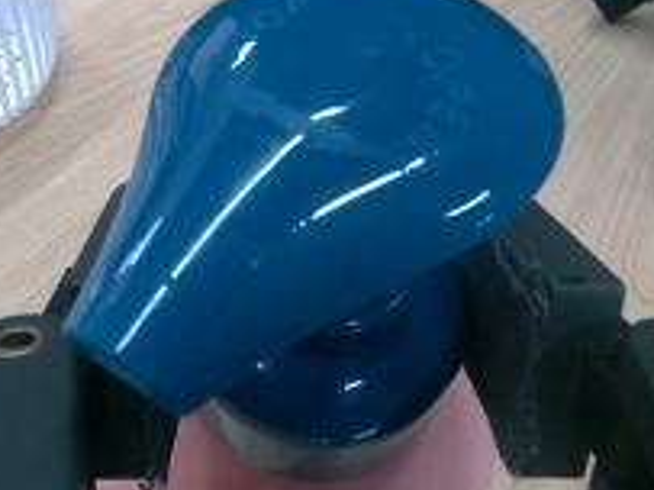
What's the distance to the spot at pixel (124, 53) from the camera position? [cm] 29.8
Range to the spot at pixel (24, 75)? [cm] 25.5
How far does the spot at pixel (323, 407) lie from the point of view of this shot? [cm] 8.8
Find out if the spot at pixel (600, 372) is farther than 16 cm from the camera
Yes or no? no
